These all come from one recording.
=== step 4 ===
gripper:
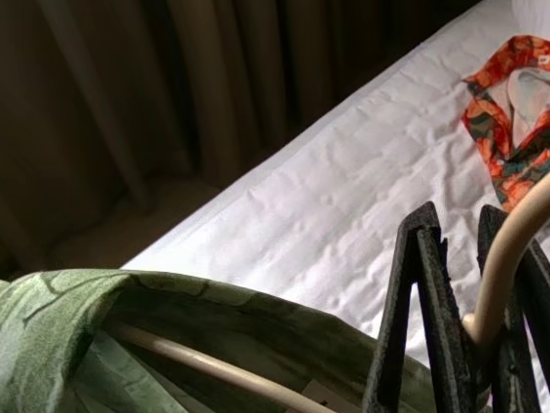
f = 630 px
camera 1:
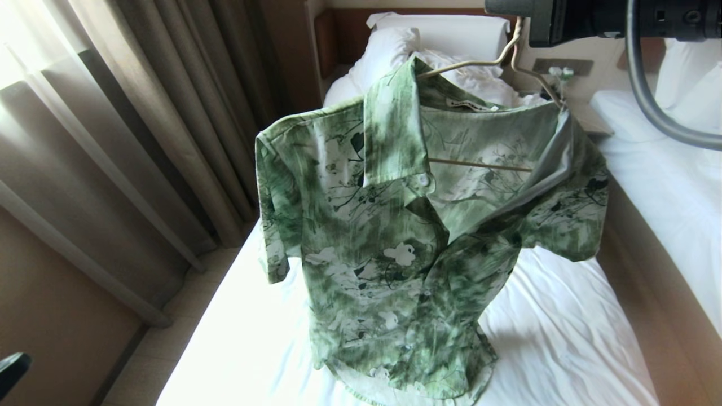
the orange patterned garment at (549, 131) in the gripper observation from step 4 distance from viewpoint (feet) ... 3.0
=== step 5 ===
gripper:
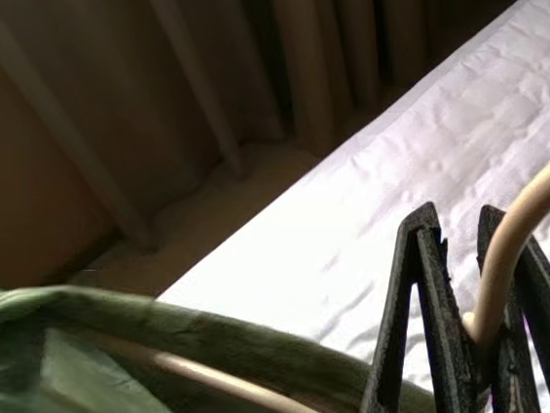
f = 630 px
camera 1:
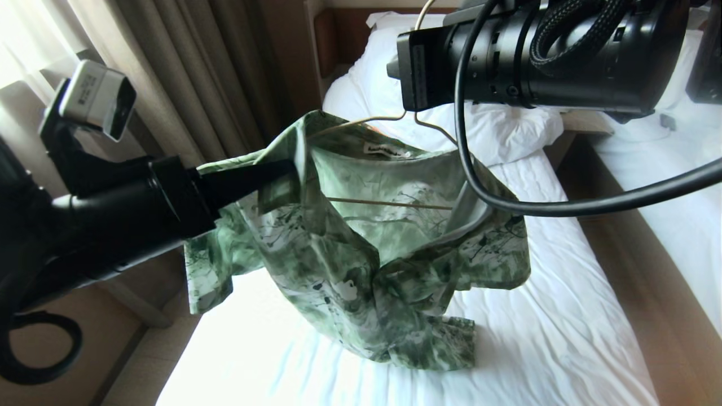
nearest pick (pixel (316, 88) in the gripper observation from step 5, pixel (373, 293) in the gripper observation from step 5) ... pixel (373, 293) in the gripper observation from step 5
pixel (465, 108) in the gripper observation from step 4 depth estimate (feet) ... 3.7
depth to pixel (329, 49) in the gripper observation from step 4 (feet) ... 6.3
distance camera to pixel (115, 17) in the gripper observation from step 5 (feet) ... 5.8
